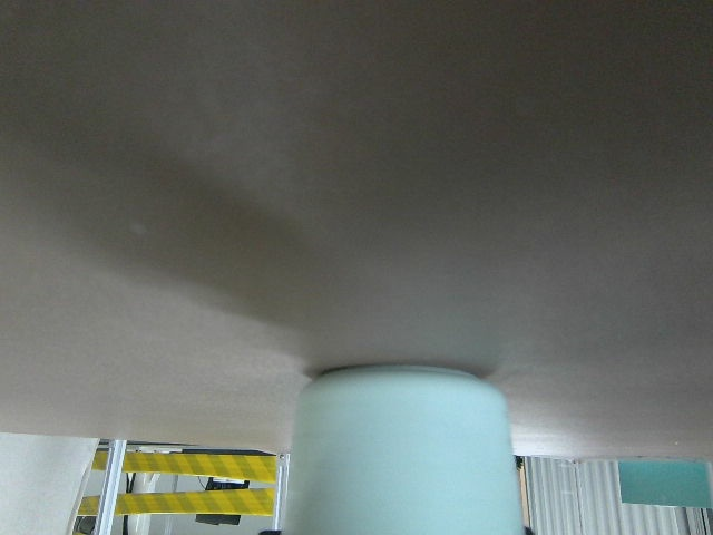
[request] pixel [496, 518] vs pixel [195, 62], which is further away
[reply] pixel [496, 518]
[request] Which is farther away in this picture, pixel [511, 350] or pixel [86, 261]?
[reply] pixel [511, 350]
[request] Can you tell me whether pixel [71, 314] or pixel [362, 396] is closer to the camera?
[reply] pixel [71, 314]
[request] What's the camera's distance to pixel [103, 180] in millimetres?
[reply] 46
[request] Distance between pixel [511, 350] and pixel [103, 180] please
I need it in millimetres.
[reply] 83
